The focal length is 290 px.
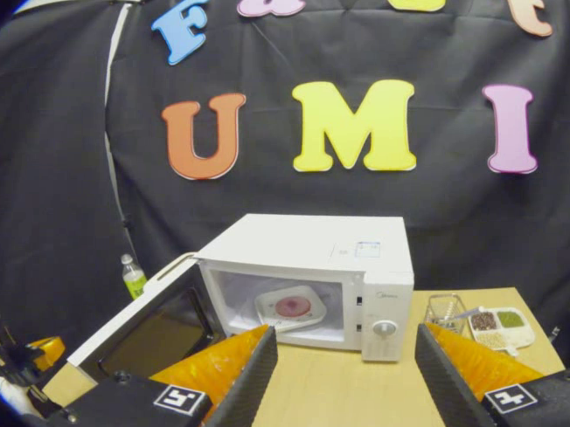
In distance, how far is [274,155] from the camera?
0.82m

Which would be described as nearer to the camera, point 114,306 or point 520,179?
point 520,179

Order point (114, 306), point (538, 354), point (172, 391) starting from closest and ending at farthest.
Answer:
1. point (172, 391)
2. point (538, 354)
3. point (114, 306)

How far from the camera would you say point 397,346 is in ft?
1.45

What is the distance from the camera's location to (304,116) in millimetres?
790

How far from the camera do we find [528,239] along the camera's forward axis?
63.2 centimetres

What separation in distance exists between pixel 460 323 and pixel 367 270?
0.32 m

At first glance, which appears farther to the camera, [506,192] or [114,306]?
[114,306]

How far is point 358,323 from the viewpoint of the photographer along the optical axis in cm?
47.0

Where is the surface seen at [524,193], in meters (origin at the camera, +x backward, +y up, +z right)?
(-0.606, 0.078, 0.713)

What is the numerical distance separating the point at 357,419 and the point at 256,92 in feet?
3.08

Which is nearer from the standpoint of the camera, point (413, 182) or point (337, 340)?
point (337, 340)

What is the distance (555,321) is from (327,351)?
40.81 inches

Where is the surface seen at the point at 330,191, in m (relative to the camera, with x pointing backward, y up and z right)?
(-0.838, 0.076, 0.136)

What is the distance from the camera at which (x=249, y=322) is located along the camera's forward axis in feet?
1.91

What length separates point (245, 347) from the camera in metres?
0.12

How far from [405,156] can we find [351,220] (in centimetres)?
27.6

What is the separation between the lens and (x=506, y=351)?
15.37 inches

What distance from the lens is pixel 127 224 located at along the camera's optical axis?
800mm

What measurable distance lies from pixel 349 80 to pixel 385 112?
15.6cm

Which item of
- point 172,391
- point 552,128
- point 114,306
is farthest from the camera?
point 114,306

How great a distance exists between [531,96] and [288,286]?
3.136ft

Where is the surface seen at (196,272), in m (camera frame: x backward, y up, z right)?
(-0.511, -0.127, -0.176)
